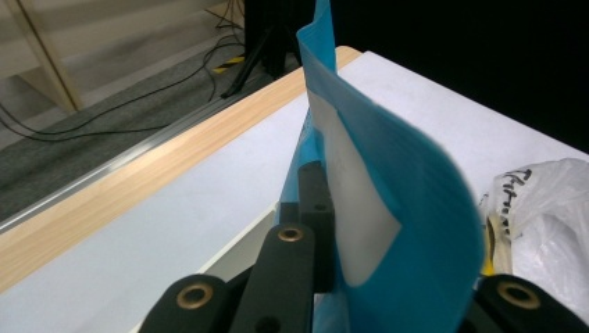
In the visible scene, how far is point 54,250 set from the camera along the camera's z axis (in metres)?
0.313

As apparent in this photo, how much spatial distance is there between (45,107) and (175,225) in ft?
4.531

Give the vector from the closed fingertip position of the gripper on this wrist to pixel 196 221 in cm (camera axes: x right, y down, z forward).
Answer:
(-12.2, 5.5, 22.9)

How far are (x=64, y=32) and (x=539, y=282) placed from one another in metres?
1.525

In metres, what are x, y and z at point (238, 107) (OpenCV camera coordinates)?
(-0.096, -0.100, 0.510)

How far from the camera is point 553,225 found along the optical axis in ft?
1.294

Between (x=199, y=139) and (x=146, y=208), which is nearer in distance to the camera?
(x=146, y=208)

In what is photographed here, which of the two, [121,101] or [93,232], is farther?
[121,101]

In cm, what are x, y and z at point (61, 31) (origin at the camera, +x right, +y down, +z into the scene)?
(-86.6, -50.4, 111.1)

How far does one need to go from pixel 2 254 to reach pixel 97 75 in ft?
4.782

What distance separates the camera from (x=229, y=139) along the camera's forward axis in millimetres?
452

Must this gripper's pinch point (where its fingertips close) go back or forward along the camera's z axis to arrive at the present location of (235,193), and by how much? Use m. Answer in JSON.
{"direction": "forward", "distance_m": 0.260}

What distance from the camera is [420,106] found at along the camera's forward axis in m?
0.551

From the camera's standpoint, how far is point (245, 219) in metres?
0.353

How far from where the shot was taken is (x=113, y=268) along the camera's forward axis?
0.299 meters

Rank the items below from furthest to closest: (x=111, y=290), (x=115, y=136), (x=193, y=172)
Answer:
(x=115, y=136), (x=193, y=172), (x=111, y=290)

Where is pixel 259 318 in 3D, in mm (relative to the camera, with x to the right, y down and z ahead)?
(-6, 25, 49)

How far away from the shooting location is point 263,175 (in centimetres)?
39.8

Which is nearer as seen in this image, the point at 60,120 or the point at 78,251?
the point at 78,251

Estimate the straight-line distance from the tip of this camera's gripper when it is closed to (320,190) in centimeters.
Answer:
2.3

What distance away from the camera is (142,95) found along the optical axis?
1.450m

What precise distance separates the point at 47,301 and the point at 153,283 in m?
0.089

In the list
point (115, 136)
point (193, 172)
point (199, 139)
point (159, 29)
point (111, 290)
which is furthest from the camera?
point (159, 29)

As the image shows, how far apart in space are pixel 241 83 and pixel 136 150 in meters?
0.609

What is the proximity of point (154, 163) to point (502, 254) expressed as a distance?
0.441 m

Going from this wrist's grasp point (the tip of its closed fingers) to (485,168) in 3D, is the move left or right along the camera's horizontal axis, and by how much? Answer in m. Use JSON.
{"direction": "right", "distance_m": 0.289}

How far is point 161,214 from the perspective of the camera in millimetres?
342
